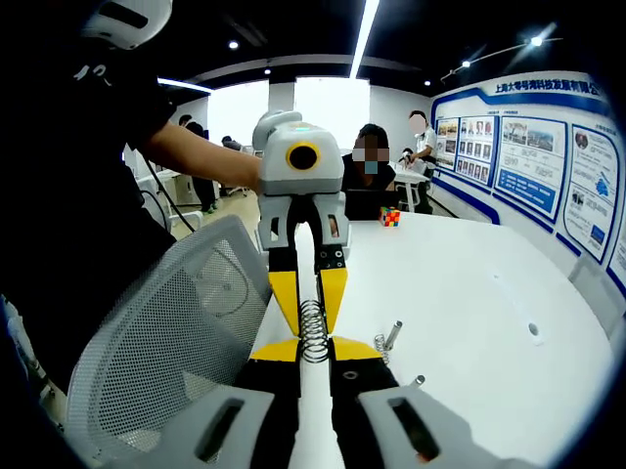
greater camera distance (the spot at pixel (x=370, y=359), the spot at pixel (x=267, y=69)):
the spot at pixel (x=267, y=69)
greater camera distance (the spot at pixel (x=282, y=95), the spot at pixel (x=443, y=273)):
the spot at pixel (x=282, y=95)
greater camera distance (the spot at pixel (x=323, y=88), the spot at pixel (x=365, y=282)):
the spot at pixel (x=323, y=88)
